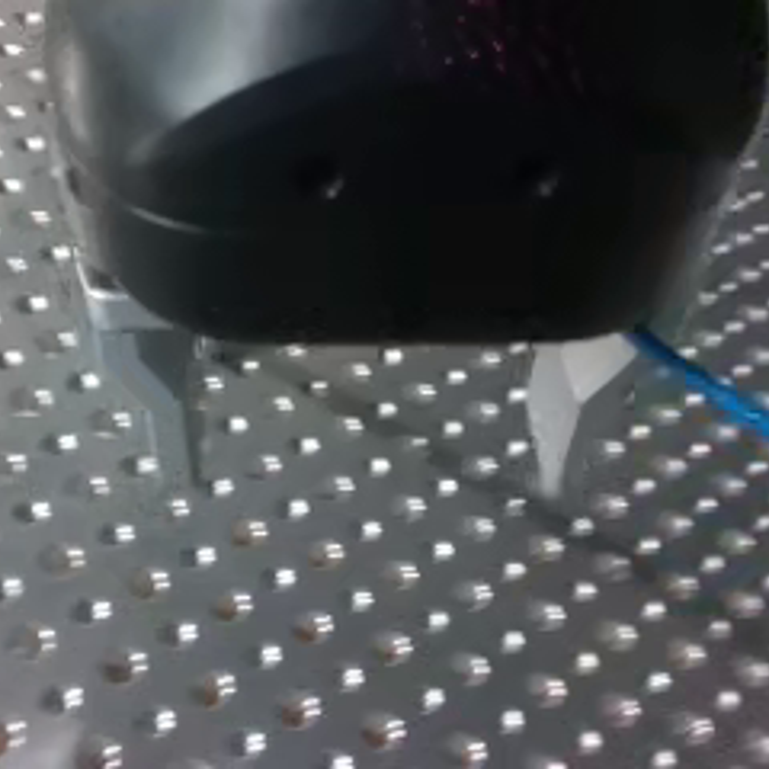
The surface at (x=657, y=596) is 0.0 cm above the table.
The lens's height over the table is 20.5 cm.
